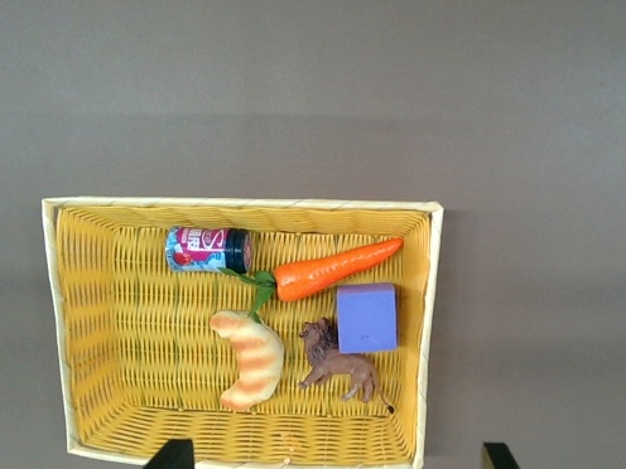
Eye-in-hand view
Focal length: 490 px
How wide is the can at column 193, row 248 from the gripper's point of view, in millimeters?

41 millimeters

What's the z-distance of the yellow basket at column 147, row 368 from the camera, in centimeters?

57.3 centimeters

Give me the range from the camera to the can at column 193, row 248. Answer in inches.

19.5 inches

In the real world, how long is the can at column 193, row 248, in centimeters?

8.5 centimeters

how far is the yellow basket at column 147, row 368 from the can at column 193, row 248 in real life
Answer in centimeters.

17.9 centimeters

